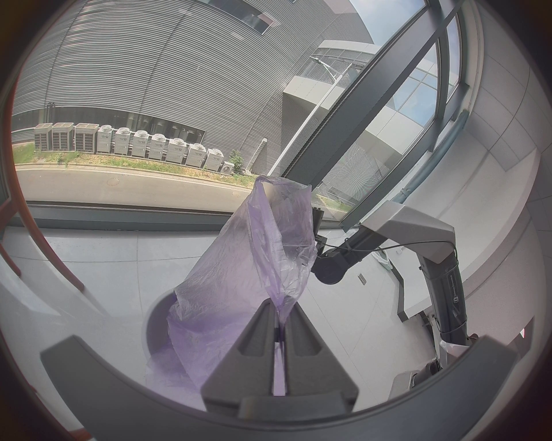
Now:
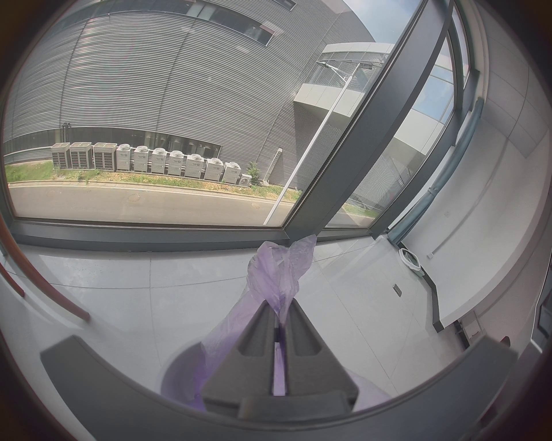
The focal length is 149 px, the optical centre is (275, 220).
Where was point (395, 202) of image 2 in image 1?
[366, 199]
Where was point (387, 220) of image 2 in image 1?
[359, 214]
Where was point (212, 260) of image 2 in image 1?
[191, 239]
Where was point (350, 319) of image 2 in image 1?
[311, 298]
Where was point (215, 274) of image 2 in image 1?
[193, 251]
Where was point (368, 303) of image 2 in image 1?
[330, 287]
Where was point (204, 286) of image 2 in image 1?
[183, 261]
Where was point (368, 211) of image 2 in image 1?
[342, 204]
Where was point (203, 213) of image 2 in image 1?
[184, 198]
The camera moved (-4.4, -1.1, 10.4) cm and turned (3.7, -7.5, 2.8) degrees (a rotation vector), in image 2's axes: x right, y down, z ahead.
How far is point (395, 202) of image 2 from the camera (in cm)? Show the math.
In image 1: (366, 199)
Lens distortion: too large to triangulate
Depth by eye ≈ 142.7 cm
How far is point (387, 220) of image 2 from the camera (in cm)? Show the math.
In image 1: (359, 214)
Lens distortion: too large to triangulate
Depth by eye ≈ 151.2 cm
